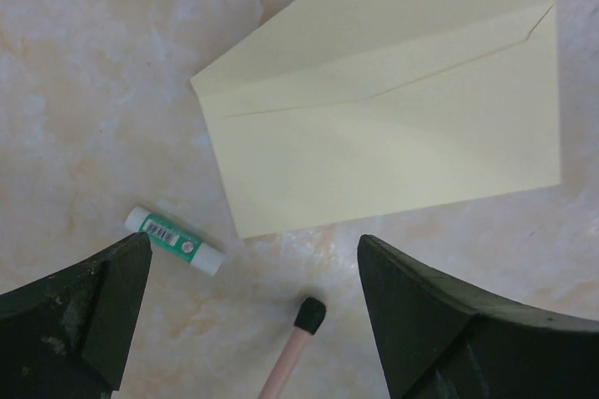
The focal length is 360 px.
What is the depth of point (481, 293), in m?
0.087
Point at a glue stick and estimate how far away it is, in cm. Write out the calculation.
Location: (179, 242)
Endpoints: (129, 214), (219, 264)
Size in the image = √((219 − 129)² + (264 − 214)²) = 103 px
True size ≈ 8.0 cm
Depth = focal length × true size ÷ size in the image = 360 × 8.0 ÷ 103 = 28.0 cm
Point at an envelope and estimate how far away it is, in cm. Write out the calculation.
Location: (379, 101)
Endpoints: (208, 128), (556, 69)
Size in the image = √((556 − 208)² + (128 − 69)²) = 353 px
True size ≈ 22.0 cm
Depth = focal length × true size ÷ size in the image = 360 × 22.0 ÷ 353 = 22.4 cm
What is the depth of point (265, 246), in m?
0.284
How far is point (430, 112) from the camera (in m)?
0.232
